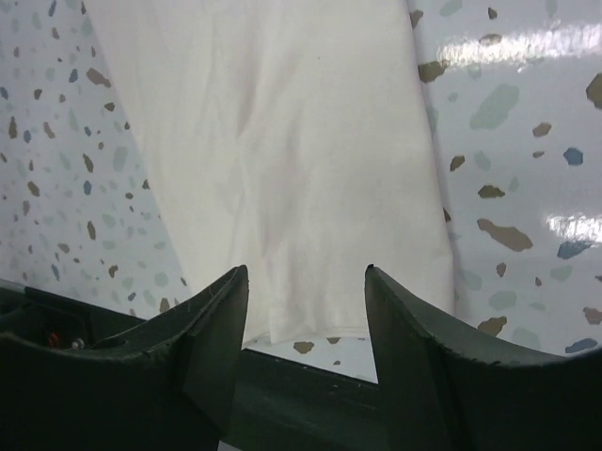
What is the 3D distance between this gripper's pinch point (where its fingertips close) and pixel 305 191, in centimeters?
11.9

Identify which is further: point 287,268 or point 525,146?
point 287,268

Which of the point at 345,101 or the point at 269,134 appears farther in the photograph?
the point at 269,134

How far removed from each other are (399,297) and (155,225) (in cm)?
28.4

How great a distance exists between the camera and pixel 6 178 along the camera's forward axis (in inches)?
16.89

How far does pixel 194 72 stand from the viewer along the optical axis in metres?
0.274

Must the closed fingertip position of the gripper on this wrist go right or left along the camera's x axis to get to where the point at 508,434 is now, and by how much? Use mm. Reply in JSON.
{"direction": "right", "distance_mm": 28}

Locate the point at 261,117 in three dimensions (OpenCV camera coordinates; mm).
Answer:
(-33, -79, 259)

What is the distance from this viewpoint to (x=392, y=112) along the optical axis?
8.64 inches

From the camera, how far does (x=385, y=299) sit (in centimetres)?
11.0

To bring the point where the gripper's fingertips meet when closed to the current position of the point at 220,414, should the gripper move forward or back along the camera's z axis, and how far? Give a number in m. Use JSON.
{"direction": "back", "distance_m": 0.046}

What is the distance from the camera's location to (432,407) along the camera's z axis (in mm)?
69

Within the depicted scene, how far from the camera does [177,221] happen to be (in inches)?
12.64

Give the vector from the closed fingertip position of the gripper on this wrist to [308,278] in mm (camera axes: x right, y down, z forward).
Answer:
(2, 17, 127)

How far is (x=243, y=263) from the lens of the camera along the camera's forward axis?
301 mm

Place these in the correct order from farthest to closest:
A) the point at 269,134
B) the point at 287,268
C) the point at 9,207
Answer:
1. the point at 9,207
2. the point at 287,268
3. the point at 269,134

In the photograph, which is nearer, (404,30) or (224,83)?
(404,30)

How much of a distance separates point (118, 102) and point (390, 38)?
9.30 inches

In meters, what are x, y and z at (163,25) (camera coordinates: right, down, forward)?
(-0.109, -0.155, 0.275)

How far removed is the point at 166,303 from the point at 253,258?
12.2 centimetres

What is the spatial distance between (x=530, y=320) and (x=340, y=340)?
0.419 ft

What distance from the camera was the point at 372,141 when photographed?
0.753 feet

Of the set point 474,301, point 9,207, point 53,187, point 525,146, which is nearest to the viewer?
point 525,146

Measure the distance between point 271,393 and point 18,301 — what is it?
1.239ft

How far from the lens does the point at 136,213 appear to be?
0.344 metres

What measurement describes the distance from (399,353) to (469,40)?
0.176 meters

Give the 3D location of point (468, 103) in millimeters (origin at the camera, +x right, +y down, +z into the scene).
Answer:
(88, -70, 201)
